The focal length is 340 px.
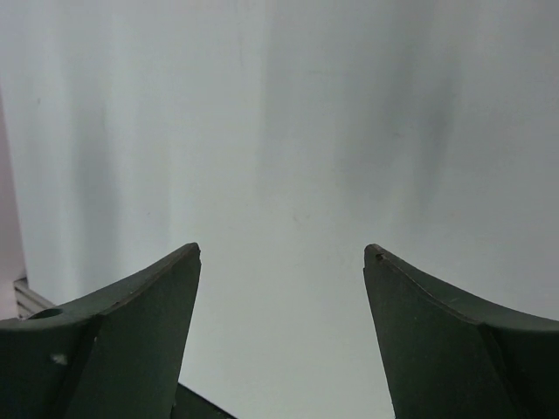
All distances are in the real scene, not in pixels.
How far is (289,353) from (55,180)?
1.323 ft

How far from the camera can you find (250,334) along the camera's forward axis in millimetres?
350

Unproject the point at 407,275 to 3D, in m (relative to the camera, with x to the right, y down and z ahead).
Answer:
(0.038, 0.019, 0.103)

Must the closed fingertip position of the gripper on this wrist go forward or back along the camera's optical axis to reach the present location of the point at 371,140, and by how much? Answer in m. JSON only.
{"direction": "forward", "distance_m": 0.096}

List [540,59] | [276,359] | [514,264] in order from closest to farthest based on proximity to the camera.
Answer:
[540,59] < [514,264] < [276,359]

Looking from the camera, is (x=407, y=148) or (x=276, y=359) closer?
(x=407, y=148)

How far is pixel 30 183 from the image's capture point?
516 millimetres

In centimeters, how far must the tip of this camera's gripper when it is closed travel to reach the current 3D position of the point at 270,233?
16.0

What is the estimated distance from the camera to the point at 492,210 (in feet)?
0.710

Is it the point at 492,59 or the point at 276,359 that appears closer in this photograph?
the point at 492,59

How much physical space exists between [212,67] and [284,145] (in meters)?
0.099

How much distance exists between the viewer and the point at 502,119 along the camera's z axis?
0.667 ft

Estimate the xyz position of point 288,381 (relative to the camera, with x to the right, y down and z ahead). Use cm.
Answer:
(0.5, 16.9, 33.7)

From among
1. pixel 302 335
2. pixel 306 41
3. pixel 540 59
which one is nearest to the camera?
pixel 540 59

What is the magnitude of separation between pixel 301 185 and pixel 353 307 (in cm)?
11.0

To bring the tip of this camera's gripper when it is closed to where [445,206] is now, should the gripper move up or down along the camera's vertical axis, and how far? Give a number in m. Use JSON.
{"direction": "up", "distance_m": 0.020}

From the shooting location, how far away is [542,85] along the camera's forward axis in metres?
0.191

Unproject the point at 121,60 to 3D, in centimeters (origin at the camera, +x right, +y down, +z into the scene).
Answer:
(-17.2, -16.1, 35.9)

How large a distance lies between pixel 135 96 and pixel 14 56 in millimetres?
252

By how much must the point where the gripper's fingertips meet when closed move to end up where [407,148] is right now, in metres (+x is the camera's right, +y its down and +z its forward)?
(0.087, -0.060, 0.085)

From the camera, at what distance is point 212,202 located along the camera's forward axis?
13.27 inches

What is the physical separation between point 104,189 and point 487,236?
1.356 ft

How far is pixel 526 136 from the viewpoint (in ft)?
0.654

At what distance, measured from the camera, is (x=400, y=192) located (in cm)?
24.3

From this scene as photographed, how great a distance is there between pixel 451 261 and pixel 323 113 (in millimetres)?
141

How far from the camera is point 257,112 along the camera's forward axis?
289mm

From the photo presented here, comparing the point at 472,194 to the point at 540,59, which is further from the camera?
the point at 472,194
